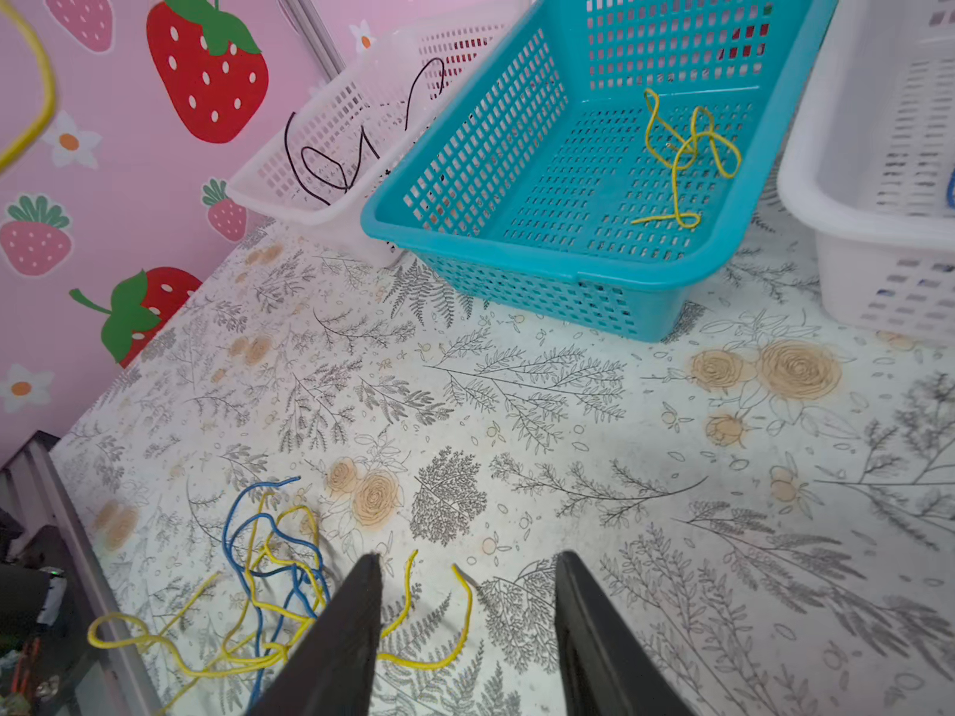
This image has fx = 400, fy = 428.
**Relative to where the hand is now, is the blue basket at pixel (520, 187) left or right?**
Confirmed: right.

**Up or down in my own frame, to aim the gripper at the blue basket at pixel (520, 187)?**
The gripper should go up.

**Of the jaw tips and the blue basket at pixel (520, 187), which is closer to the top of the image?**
The blue basket at pixel (520, 187) is nearer the top of the image than the jaw tips.

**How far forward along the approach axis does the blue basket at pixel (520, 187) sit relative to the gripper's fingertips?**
About 38.9 cm, forward only.

